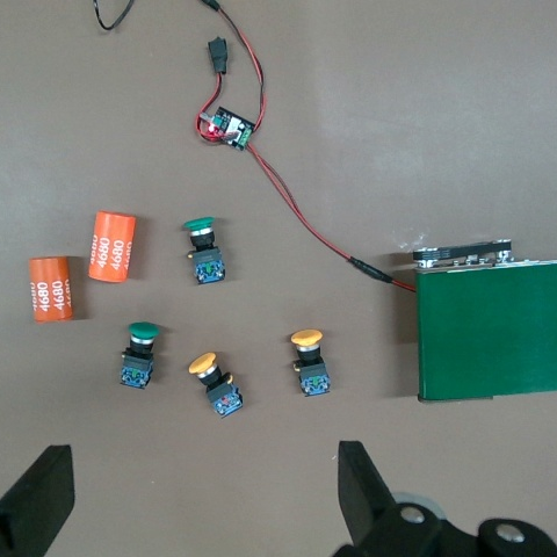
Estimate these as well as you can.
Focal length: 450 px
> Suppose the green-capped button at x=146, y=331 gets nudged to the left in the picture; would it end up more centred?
no
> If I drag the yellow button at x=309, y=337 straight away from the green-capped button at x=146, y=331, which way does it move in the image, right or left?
right
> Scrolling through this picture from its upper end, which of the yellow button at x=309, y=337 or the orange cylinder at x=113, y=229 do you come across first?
the orange cylinder
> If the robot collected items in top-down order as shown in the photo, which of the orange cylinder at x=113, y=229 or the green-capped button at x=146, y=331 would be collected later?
the green-capped button
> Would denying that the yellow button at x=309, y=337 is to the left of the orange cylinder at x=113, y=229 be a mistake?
no
